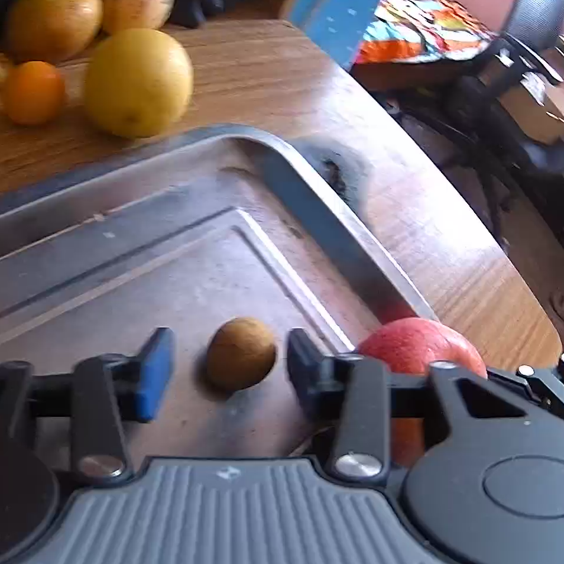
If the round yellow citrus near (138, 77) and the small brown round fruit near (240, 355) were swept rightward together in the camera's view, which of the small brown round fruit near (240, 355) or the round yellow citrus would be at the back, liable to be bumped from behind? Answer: The round yellow citrus
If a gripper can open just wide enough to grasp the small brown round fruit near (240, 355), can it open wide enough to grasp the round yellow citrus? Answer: No
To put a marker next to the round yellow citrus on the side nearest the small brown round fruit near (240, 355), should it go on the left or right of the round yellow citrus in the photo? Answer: Right
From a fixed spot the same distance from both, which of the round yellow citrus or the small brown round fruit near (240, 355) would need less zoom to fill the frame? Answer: The round yellow citrus
